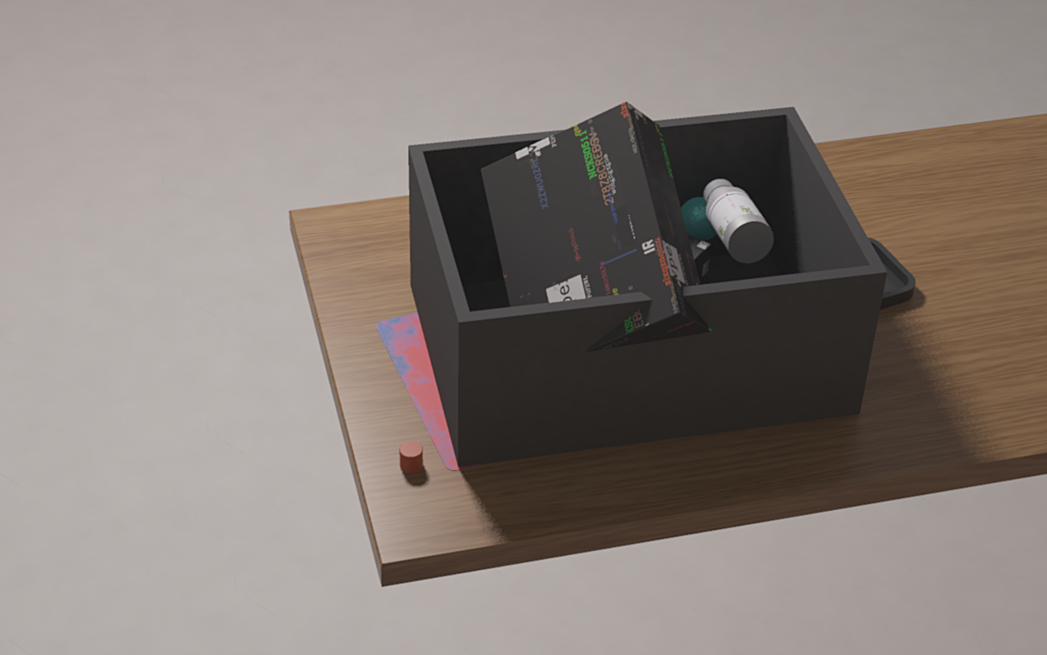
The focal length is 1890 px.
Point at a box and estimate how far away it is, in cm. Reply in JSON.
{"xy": [597, 224], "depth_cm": 165.8}
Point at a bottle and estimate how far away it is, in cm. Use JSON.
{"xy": [737, 222], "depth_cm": 173.0}
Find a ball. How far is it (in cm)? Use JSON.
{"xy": [697, 219], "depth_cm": 182.3}
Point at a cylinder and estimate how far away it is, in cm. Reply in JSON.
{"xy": [411, 457], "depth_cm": 167.4}
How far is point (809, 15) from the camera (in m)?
3.66
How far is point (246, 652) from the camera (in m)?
2.43
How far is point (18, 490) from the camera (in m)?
2.64
